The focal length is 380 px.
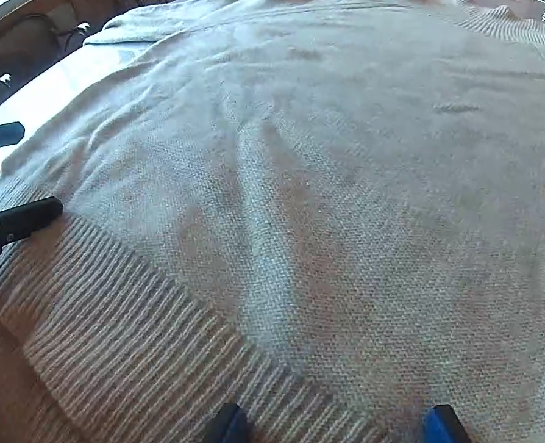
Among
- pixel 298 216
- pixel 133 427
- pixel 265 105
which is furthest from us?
pixel 265 105

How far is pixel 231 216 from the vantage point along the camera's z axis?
0.464 ft

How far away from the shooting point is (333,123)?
0.577 feet

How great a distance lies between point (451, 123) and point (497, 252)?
0.08 meters

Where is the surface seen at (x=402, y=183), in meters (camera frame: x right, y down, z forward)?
(0.051, -0.017, 0.145)

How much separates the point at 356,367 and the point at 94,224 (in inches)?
4.96

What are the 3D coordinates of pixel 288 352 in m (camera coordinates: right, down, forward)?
(0.004, 0.039, 0.107)

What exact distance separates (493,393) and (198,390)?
0.09m

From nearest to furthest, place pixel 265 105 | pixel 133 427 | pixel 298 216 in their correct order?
pixel 133 427 → pixel 298 216 → pixel 265 105

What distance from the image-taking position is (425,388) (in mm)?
94

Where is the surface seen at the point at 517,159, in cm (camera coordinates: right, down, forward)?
(11.5, -3.7, 15.3)

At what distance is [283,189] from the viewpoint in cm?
14.5

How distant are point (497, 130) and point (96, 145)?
216 mm

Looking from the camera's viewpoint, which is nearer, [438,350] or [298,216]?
[438,350]

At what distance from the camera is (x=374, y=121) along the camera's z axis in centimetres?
17.6

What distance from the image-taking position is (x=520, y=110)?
0.18 metres

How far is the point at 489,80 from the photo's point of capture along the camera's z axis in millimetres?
201

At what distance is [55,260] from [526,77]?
29.8cm

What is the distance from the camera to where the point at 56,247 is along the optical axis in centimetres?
15.3

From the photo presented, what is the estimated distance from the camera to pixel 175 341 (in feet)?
0.38

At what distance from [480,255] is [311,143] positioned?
86 millimetres

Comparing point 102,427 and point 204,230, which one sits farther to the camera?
point 204,230

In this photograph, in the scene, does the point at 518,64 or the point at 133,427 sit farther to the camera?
the point at 518,64
